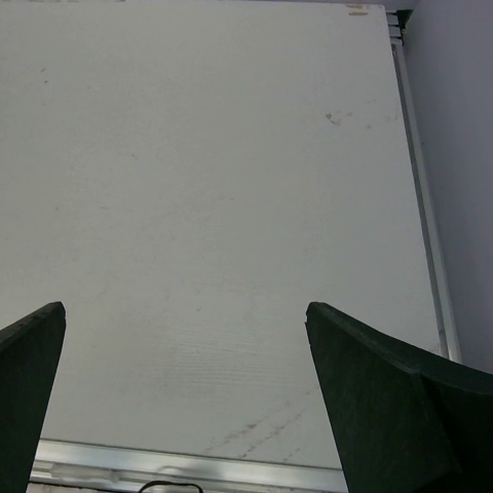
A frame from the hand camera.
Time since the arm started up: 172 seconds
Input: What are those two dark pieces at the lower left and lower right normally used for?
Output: Grasping and holding objects
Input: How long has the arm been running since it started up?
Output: The arm has been running for 172 seconds.
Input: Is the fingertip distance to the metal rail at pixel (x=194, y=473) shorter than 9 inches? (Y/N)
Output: N.
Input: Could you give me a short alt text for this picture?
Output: A scuffed white surface bordered by silver metal rails, with dark gripper fingers in the foreground.
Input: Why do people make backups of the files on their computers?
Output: Backups let people recover their files if the originals are lost, damaged or deleted.
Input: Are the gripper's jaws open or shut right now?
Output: Open
